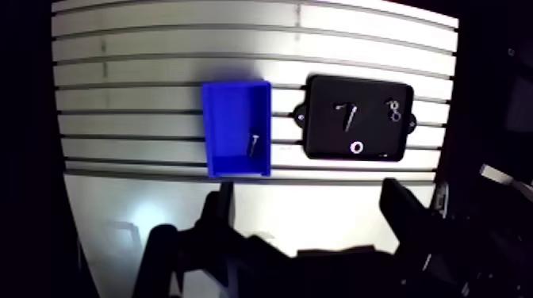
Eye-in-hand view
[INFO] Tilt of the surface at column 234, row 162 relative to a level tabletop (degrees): 67
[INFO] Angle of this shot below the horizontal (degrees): 72
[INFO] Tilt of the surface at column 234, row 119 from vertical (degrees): 89
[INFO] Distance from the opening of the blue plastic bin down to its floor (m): 0.071
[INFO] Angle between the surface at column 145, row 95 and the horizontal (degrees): 0
